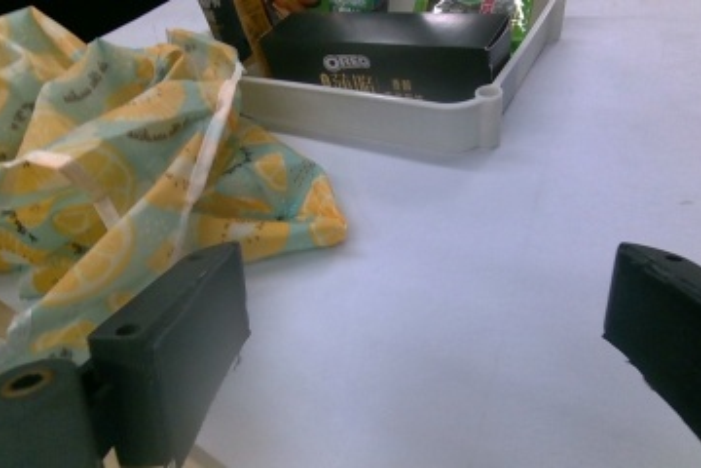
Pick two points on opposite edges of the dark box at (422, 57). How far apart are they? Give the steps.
Real size ≈ 18.1 cm
Edges: (267, 57), (507, 57)
Size in pixels = 507 - 267 = 240 px
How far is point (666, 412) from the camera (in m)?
0.154
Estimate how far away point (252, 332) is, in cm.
20.6
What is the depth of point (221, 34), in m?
0.335
